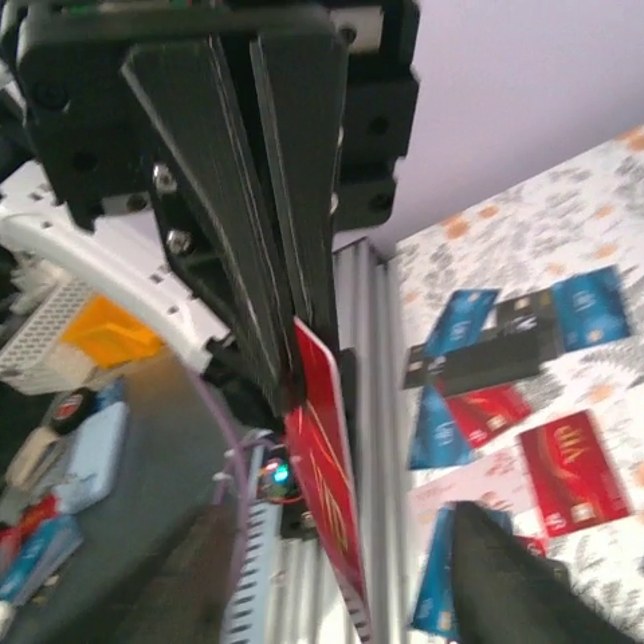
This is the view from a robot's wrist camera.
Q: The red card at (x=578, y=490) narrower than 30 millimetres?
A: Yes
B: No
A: B
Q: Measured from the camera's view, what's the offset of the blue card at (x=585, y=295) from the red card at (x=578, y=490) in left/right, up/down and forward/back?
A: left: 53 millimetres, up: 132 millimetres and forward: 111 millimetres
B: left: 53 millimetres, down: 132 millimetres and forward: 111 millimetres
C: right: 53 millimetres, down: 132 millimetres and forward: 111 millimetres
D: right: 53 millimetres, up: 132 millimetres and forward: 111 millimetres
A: D
